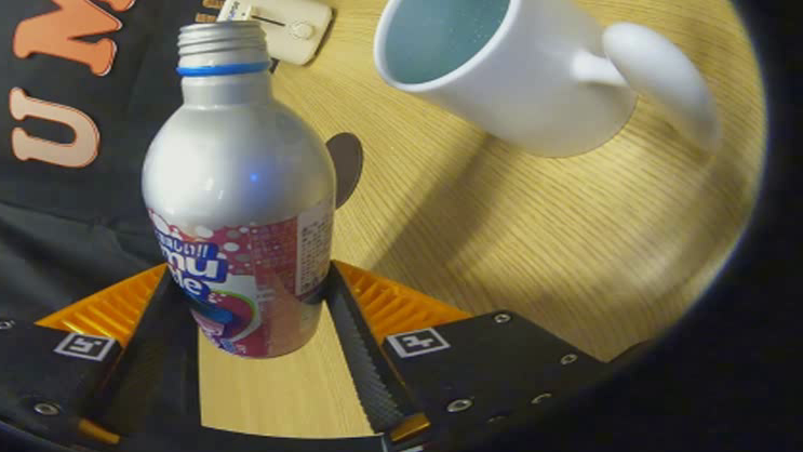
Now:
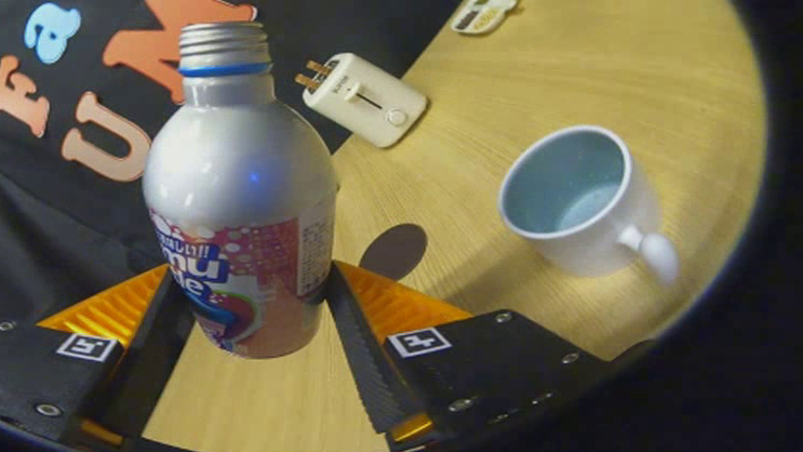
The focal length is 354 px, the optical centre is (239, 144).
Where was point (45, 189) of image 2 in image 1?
[17, 195]
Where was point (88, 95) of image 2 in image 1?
[15, 92]
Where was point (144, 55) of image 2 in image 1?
[51, 38]
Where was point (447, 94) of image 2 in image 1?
out of view
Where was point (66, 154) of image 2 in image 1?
[20, 155]
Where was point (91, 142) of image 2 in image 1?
[36, 136]
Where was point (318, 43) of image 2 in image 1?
out of view
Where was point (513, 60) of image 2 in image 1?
out of view
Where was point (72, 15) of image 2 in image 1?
out of view
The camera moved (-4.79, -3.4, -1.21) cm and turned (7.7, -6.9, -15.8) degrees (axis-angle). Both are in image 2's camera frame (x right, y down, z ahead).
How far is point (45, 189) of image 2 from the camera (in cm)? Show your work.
Match in image 1: (17, 195)
Lens distortion: too large to triangulate
Depth by eye ≈ 114.3 cm
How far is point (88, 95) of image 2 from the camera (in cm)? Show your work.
Match in image 1: (15, 92)
Lens distortion: too large to triangulate
Depth by eye ≈ 98.3 cm
